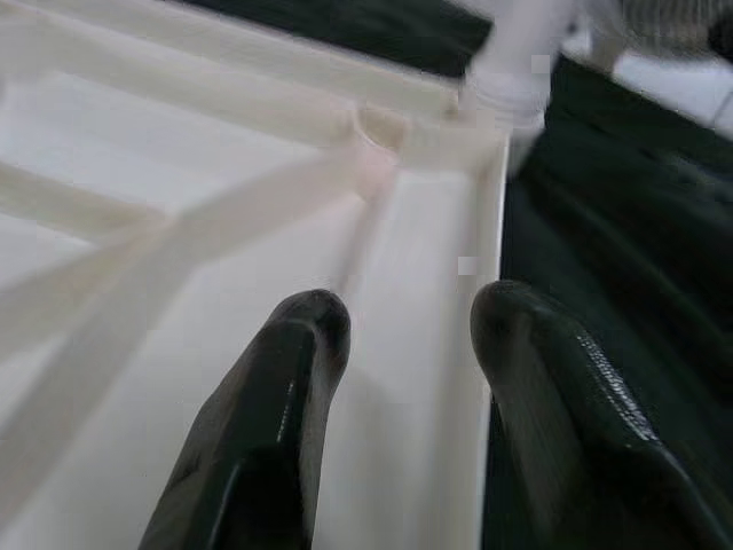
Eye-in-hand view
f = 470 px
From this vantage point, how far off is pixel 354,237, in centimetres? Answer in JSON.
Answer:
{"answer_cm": 18.7}
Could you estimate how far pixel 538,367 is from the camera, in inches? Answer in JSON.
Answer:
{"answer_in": 2.7}
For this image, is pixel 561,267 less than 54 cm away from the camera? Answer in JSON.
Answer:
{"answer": true}
